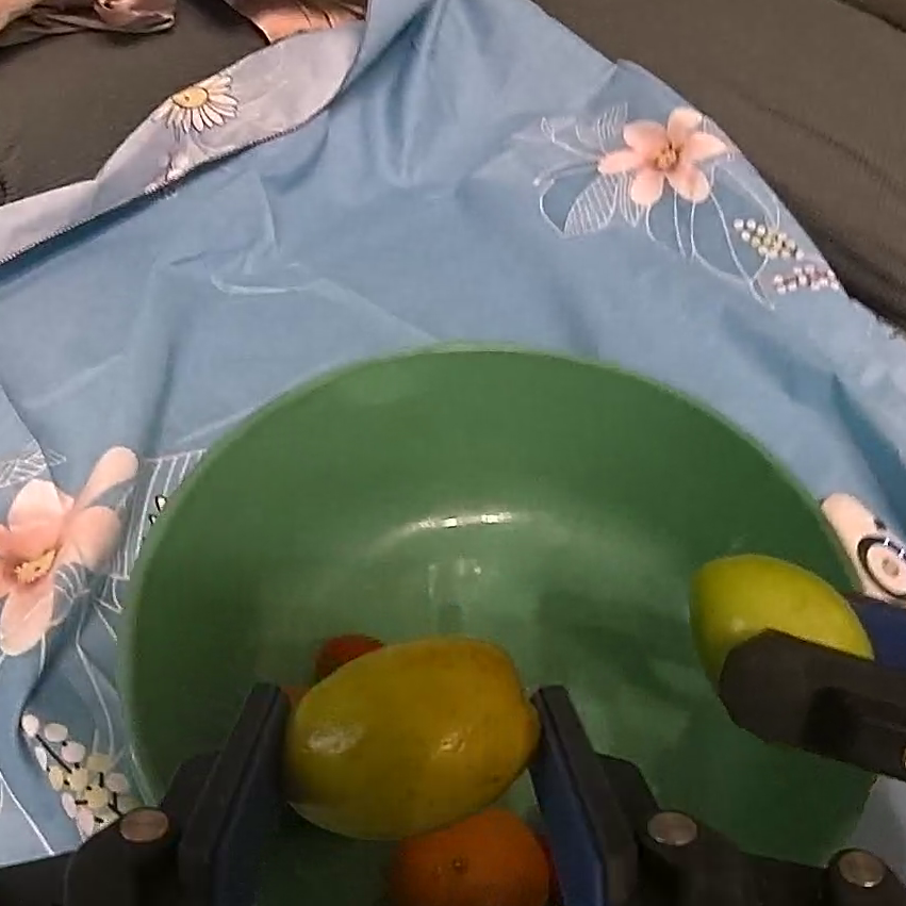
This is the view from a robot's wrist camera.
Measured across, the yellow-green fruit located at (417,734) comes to 4.3 centimeters.
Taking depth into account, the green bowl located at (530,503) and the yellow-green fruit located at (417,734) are 16.7 centimeters apart.
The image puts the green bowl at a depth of 25.2 centimeters.
